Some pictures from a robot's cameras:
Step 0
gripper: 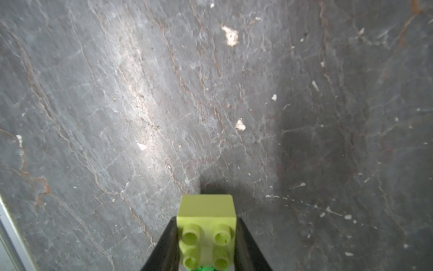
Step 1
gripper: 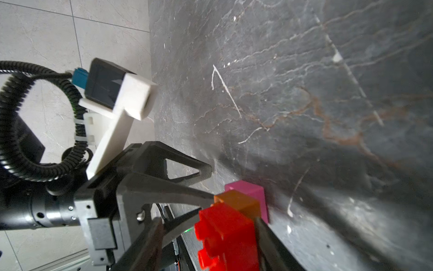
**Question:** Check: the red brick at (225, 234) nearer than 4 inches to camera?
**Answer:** Yes

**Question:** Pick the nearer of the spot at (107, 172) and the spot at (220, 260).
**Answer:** Going with the spot at (220, 260).

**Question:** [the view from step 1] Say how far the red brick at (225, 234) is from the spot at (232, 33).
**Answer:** About 5.8 inches, straight-line.

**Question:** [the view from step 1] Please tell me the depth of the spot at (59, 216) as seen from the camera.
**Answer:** I'd estimate 4.9 inches.

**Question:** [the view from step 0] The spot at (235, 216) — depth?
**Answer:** Approximately 3.3 inches.

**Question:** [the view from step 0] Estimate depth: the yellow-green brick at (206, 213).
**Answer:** The yellow-green brick at (206, 213) sits about 3.3 inches away.

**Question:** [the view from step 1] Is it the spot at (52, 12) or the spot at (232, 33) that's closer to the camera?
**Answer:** Should be the spot at (232, 33).

